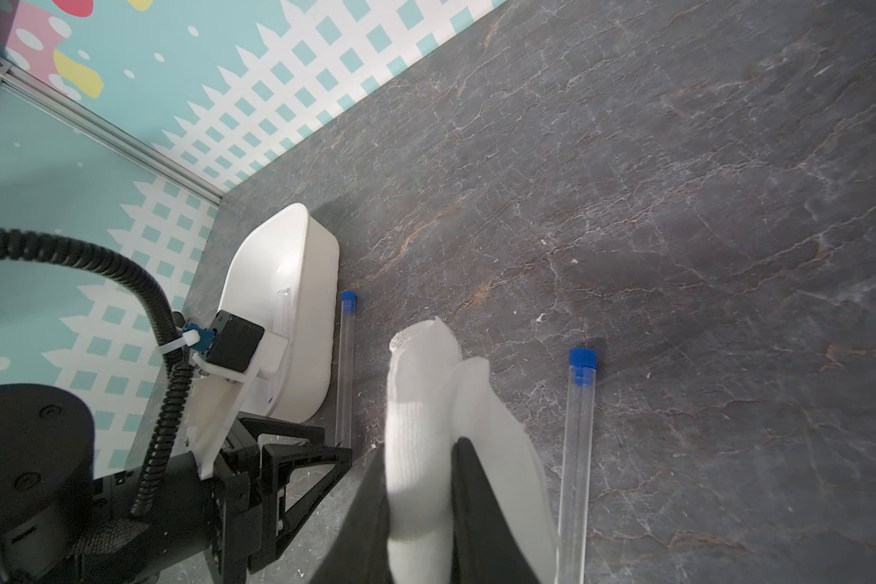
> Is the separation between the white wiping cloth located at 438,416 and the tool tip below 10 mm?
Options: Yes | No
No
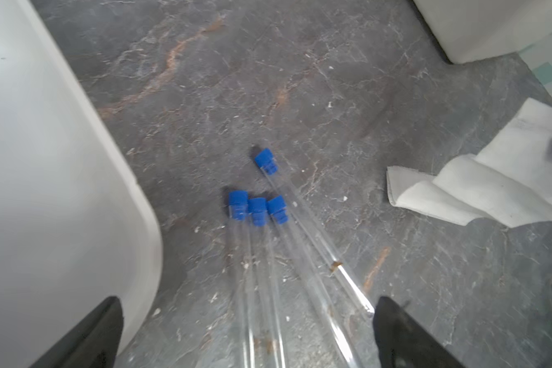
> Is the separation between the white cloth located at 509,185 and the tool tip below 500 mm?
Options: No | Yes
Yes
